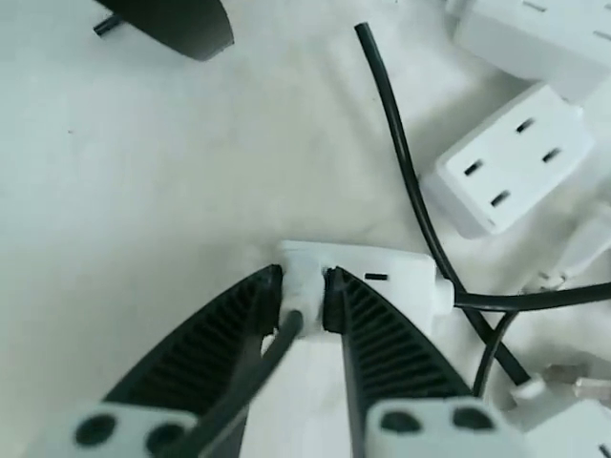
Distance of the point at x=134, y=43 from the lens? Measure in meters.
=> 0.138 m
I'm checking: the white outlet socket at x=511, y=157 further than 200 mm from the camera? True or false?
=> false
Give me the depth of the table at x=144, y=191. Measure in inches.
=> 5.4 in
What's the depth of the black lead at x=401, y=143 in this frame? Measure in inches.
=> 5.3 in
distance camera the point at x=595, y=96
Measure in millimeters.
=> 147 mm
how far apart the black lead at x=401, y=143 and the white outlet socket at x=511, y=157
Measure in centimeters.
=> 3.2 cm
